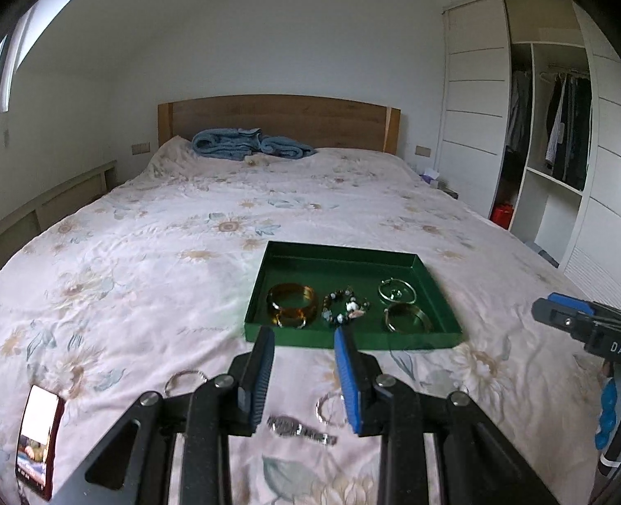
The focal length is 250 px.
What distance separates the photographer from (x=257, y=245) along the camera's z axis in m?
0.528

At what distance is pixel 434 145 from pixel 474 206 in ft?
2.350

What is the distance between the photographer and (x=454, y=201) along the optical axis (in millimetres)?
1086

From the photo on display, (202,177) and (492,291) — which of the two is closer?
(492,291)

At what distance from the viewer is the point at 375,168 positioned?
1439 mm

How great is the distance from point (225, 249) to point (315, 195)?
1.567 ft

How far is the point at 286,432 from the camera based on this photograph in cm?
20.0

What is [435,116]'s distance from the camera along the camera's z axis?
6.031 ft

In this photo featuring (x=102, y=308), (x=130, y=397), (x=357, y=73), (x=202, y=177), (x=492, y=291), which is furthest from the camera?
(x=357, y=73)

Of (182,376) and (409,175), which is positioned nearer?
(182,376)

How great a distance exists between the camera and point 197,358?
26.4 cm

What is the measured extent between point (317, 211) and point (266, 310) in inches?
17.72

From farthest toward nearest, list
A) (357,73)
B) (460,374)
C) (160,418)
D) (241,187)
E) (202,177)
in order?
(357,73) → (202,177) → (241,187) → (460,374) → (160,418)

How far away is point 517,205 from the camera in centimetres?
129.4

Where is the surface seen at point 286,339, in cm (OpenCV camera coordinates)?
(-2.9, 10.5, 29.3)

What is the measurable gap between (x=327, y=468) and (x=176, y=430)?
18.5 cm

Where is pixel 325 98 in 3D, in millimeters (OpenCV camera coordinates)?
(113, -1141, 1614)

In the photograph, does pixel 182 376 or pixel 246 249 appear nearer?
pixel 182 376

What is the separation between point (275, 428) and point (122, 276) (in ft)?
1.301

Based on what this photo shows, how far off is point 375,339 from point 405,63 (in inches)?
89.27

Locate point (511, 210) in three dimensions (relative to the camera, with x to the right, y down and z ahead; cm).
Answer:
(152.7, -34.5, 144.9)

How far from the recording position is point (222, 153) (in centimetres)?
135.1

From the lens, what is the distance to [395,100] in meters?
1.736
